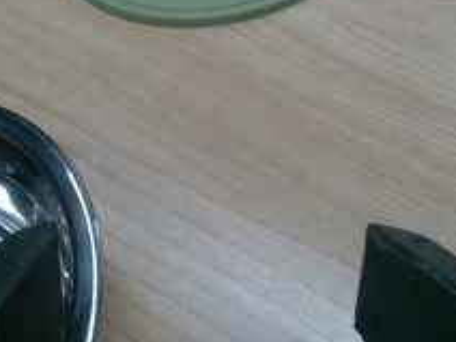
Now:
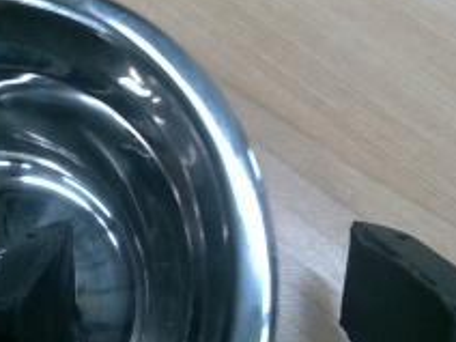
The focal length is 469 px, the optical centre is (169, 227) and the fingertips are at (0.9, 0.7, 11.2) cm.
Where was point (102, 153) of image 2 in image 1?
[15, 215]
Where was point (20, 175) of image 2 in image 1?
out of view
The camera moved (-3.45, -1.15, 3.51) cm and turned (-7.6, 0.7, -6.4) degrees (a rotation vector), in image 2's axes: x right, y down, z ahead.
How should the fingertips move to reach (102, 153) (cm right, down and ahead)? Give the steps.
In image 1: (15, 215)
Lens distortion: small
Without the rotation = (15, 215) rotated by (7.6, -0.7, 6.4) degrees = (12, 134)
Shift in x = 12 - 102 = -90 px
Pixels from centre = 12 - 169 = -157 px
Depth = (focal length × move right - pixels from centre × move ahead) / shift = (469 × (-3.45) - (-157) × 3.51) / (-90) = (-1618.05 - (-551.07)) / (-90) = -1066.98 / (-90) = 11.9 cm
Right of the camera = (x - centre x) × depth / focal length = (102 - 169) × 11.9 / 469 = -1.7 cm
Down from the camera = (y - centre y) × depth / focal length = (153 - 227) × 11.9 / 469 = -1.9 cm
Offset = (right, down, depth) - fingertips = (-1.7, -1.9, 11.9) - (0.9, 0.7, 11.2) = (-2.6, -2.6, 0.7) cm
Between the fingers? no
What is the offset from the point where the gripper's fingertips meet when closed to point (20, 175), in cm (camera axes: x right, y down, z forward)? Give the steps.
In image 1: out of view, so can't triangulate
Estimated depth ≈ 12.3 cm
Right of the camera = (x - centre x) × depth / focal length = (20 - 169) × 12.3 / 469 = -3.9 cm
Down from the camera = (y - centre y) × depth / focal length = (175 - 227) × 12.3 / 469 = -1.4 cm
Offset = (right, down, depth) - fingertips = (-3.9, -1.4, 12.3) - (0.9, 0.7, 11.2) = (-4.8, -2.1, 1.1) cm
Between the fingers? no
